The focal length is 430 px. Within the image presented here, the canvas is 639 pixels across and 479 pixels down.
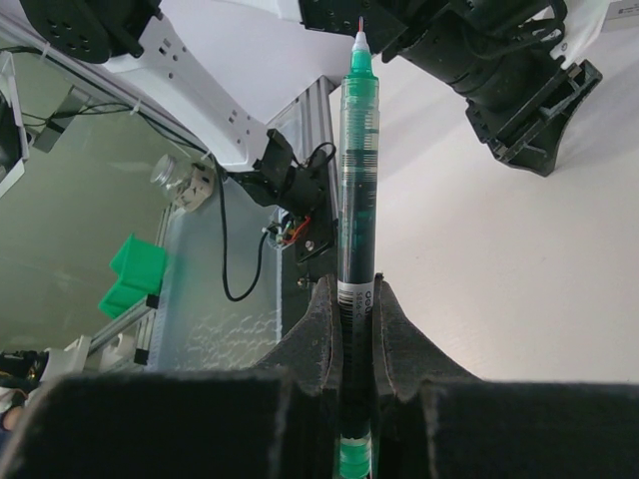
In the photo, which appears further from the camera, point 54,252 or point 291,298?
point 54,252

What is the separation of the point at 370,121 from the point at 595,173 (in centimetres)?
36.2

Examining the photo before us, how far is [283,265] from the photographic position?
662 millimetres

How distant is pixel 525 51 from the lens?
310 mm

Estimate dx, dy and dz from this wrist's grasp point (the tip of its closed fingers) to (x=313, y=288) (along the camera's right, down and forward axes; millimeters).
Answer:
(-21, 50, 439)

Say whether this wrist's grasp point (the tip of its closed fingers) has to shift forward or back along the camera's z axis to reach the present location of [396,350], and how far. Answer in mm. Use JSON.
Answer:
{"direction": "back", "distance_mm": 64}

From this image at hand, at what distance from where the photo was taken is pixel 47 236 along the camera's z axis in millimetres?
2011

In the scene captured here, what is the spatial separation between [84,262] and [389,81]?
1.911 m

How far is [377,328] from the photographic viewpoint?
0.098 meters

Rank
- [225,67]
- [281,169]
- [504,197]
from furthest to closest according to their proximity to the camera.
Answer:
1. [225,67]
2. [281,169]
3. [504,197]

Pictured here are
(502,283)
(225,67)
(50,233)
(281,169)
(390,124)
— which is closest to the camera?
(502,283)

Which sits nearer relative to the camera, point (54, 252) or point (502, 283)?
point (502, 283)

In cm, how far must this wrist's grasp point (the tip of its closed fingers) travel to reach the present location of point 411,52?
21.6

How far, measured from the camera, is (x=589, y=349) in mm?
317

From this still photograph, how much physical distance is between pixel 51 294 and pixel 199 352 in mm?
1638

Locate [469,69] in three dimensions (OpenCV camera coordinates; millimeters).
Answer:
(111, -126, 307)

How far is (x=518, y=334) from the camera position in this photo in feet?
1.192

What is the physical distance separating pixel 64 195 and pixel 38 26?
1963 millimetres

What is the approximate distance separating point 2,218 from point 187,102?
1.816m

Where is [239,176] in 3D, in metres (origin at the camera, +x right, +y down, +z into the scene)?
(-0.102, -0.082, 0.572)

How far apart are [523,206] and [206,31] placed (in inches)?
25.07

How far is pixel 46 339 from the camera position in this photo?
2.112 metres

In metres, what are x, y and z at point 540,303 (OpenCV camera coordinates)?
(0.195, 0.057, 0.360)

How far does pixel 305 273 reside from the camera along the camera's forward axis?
61.3 cm

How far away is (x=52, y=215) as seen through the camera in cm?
204.3

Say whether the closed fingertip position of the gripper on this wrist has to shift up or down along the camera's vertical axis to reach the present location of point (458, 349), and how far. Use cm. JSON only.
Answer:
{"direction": "down", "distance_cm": 8.9}

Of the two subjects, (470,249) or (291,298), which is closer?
(470,249)
